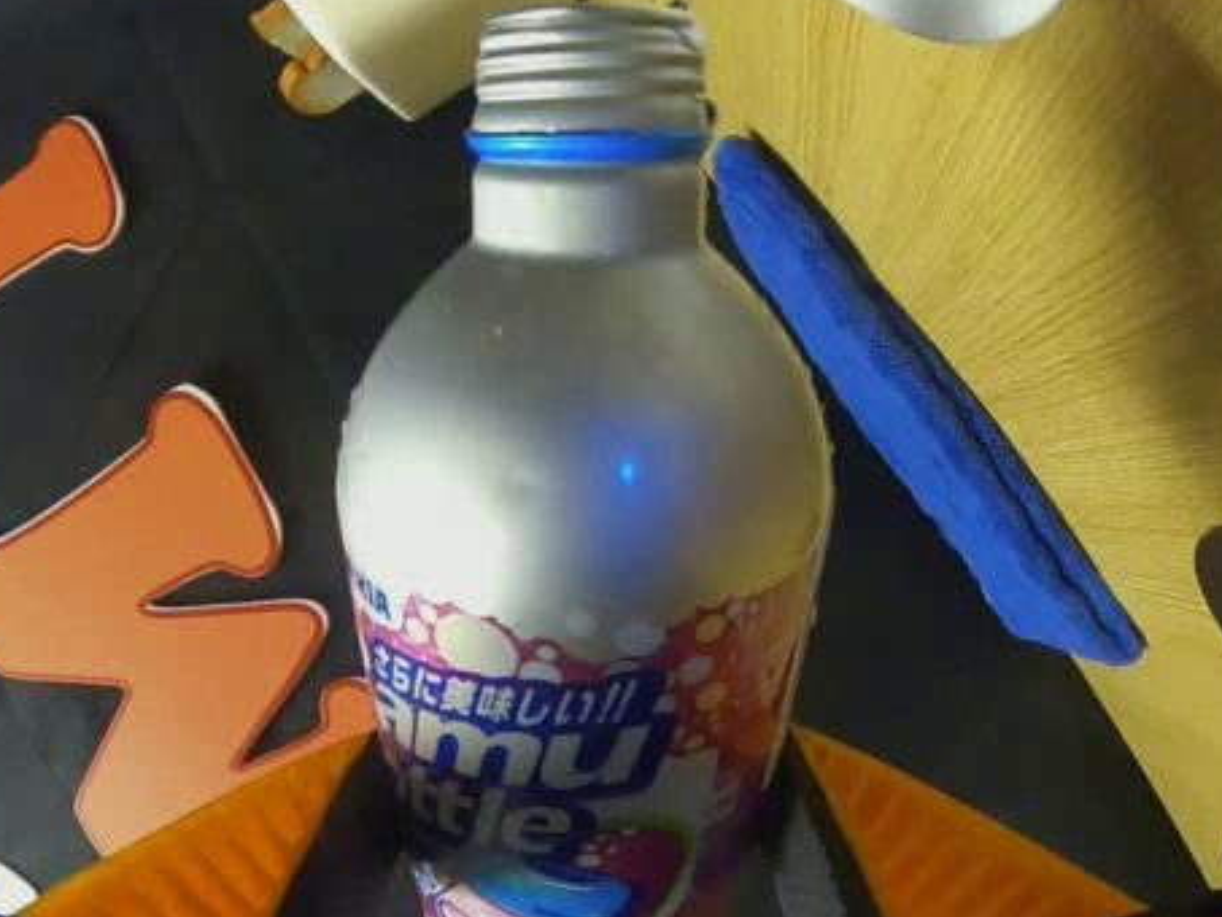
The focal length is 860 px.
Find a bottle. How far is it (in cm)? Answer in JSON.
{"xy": [584, 440], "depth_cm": 8.4}
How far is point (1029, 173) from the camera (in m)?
0.205
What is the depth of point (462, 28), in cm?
46.0
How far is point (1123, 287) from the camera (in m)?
0.194
